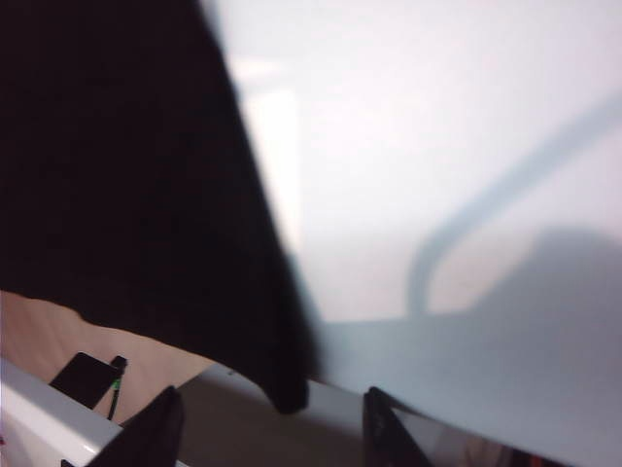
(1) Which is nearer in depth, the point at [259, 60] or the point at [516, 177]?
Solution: point at [516, 177]
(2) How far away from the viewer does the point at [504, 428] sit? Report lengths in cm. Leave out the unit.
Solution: 10.0
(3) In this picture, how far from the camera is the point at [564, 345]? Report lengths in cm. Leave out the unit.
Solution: 8.5
